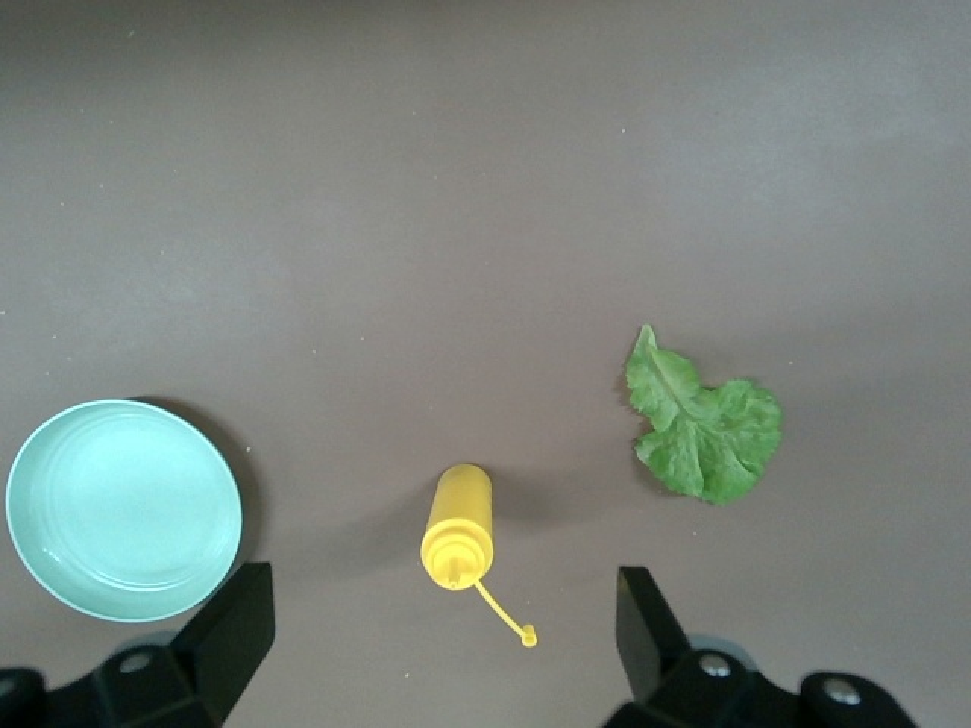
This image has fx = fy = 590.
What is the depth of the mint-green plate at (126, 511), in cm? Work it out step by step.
True size ~ 19.6 cm
Edge pixels: (124, 401), (124, 621)
Apparent size = 621 - 401 = 220 px
Depth = focal length * true size / apparent size = 590 * 19.6 / 220 = 52.6 cm
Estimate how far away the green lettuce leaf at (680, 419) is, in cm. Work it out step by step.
True size ~ 13.8 cm
Edge pixels: (630, 391), (764, 465)
Apparent size = sqrt((764 - 630)**2 + (465 - 391)**2) = 153 px
Depth = focal length * true size / apparent size = 590 * 13.8 / 153 = 53.2 cm
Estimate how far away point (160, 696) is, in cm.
9.6
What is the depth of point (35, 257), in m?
0.492
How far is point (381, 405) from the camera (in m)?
0.511
